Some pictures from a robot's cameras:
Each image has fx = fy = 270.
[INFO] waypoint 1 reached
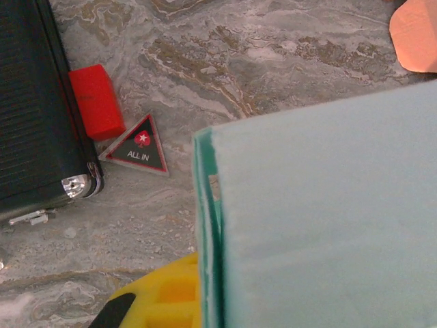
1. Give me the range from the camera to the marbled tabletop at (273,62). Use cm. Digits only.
28.8
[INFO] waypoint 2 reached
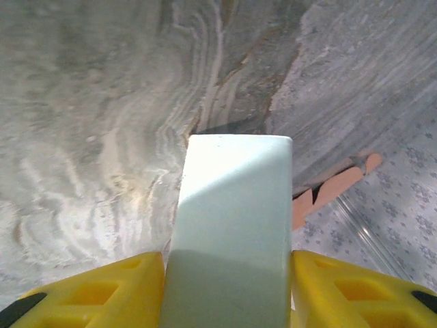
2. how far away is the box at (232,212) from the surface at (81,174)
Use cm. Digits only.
5.6
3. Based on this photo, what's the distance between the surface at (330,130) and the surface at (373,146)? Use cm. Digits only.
20.3
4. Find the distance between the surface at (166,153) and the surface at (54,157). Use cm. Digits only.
4.2
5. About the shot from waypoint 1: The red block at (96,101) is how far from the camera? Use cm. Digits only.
23.3
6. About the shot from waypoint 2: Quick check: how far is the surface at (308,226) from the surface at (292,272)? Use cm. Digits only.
78.9
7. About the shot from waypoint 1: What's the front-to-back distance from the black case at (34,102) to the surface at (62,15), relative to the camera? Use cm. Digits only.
7.3
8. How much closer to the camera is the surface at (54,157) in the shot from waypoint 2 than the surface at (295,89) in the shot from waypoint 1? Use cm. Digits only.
20.6
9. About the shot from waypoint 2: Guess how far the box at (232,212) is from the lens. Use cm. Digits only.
8.8
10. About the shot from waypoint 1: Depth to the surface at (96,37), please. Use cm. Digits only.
26.7
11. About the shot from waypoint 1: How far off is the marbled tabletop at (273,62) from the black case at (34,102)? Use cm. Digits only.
22.4
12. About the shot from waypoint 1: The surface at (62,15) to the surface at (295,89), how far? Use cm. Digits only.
25.0
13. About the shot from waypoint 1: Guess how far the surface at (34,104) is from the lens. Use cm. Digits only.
19.2
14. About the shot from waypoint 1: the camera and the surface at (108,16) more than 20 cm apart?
yes
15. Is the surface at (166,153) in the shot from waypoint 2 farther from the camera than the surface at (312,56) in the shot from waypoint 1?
no
